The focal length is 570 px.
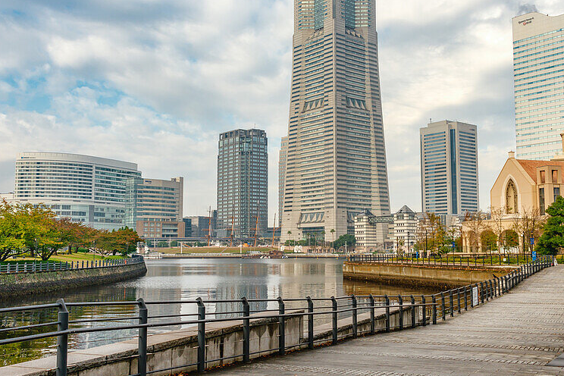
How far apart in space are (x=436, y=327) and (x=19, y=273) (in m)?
44.9

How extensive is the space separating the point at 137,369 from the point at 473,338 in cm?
1198

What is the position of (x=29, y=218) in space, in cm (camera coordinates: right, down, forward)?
(-3082, 377, 6952)

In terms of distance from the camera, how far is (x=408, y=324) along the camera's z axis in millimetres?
21925

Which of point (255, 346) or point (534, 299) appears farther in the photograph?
point (534, 299)

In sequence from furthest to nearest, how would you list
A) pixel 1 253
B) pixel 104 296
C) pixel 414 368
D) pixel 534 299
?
pixel 1 253 > pixel 104 296 > pixel 534 299 > pixel 414 368

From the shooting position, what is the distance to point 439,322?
24192mm

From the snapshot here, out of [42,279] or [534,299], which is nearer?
[534,299]

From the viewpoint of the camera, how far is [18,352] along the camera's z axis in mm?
23408

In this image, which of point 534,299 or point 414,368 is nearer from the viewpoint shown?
point 414,368

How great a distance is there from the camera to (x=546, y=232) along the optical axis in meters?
77.0

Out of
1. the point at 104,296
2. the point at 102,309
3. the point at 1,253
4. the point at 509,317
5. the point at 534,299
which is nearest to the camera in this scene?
the point at 509,317

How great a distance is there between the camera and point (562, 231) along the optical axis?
75.2m

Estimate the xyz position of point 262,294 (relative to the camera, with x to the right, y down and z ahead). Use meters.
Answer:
(-2.12, 11.75, 62.71)

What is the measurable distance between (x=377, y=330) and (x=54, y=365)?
42.6 ft

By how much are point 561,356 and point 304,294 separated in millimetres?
50357

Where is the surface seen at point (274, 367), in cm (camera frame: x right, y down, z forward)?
(-14, 355, 1129)

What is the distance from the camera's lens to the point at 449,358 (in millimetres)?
12698

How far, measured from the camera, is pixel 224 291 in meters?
66.8

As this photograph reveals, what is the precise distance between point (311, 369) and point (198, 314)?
246cm

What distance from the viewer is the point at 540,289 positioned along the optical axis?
39.6 metres

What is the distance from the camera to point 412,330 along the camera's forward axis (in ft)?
67.2

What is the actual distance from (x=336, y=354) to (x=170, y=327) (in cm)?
1866
